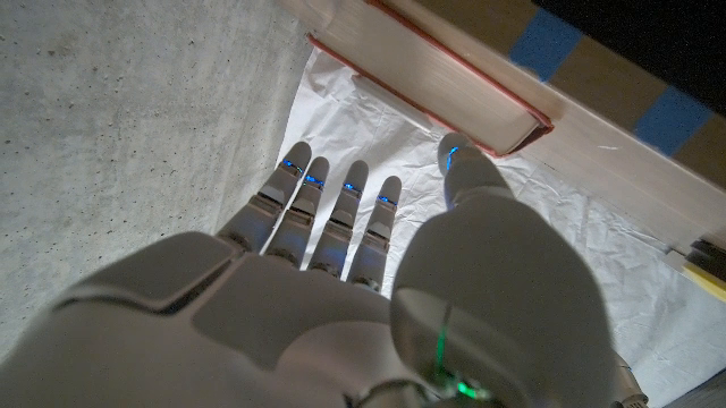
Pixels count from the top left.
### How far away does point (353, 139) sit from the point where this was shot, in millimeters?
Around 905 mm.

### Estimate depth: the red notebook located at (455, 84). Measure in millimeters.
171 mm from the camera.

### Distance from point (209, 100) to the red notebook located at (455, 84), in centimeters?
About 61 cm, straight-line.

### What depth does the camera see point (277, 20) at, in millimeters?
671 mm, roughly.

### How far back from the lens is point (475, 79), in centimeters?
I'd estimate 17 cm.

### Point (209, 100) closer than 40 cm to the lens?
no

